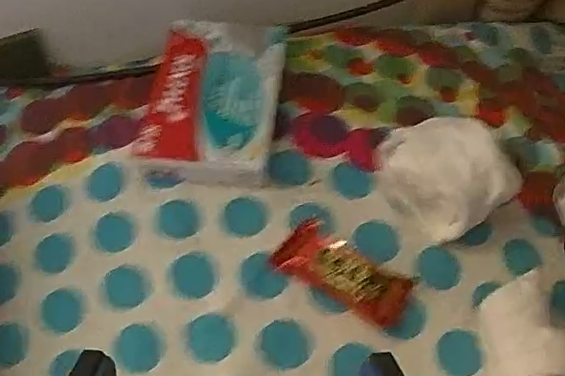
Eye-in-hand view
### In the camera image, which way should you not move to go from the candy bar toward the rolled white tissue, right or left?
left

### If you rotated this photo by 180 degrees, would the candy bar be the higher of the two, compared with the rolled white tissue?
no

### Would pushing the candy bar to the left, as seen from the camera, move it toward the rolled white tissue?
no

